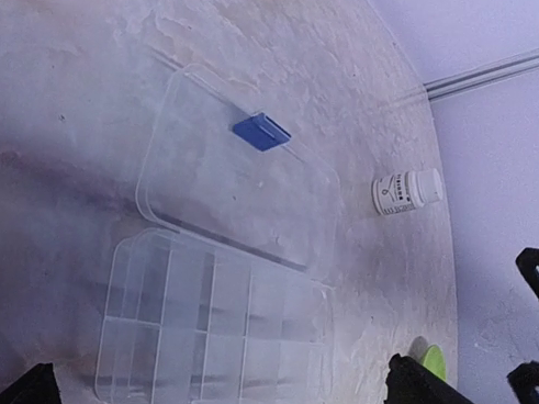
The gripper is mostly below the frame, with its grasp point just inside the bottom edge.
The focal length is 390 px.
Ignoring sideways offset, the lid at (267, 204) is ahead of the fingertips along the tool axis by 12.0 cm.
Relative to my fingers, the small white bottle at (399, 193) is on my right.
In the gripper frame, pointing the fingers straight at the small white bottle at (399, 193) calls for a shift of 15.3 cm to the right and 4.7 cm down.
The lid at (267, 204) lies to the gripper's right.
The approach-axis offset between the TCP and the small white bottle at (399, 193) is 21.2 cm.
